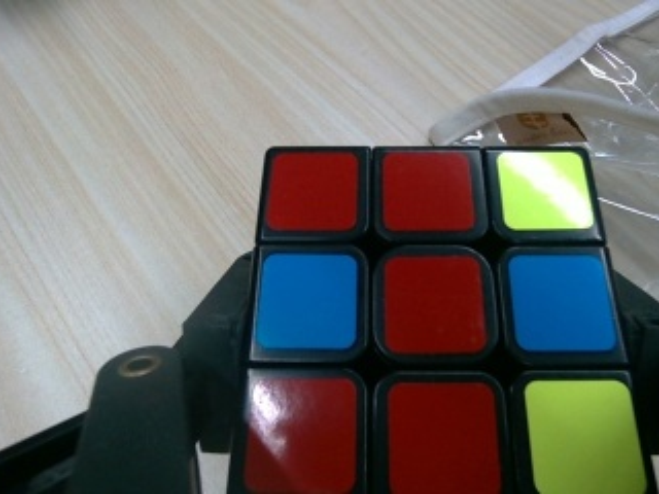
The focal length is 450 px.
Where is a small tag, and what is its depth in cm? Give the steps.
Position in the image: (530, 128)
Opposite edges: (499, 129), (579, 129)
Size in the image = 579 − 499 = 80 px
Physical size ≈ 3.0 cm
Distance from the camera = focal length × physical size ÷ size in the image = 450 × 3.0 ÷ 80 = 16.9 cm
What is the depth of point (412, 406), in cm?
6.5
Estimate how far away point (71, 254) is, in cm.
15.8
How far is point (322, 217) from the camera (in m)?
0.078
